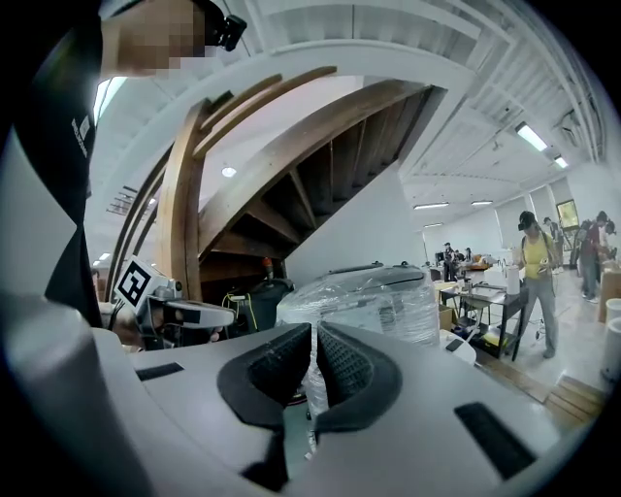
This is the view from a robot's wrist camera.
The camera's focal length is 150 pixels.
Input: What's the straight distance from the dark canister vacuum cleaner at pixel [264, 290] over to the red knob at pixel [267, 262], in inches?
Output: 9.0 in.
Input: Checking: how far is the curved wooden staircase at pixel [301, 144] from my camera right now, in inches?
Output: 23.7 in.
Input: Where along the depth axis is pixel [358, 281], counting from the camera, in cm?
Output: 56.0 cm.
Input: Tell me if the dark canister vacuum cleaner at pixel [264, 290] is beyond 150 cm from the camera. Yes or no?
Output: No.
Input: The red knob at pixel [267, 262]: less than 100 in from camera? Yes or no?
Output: Yes.
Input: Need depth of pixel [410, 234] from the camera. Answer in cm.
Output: 182.4 cm.
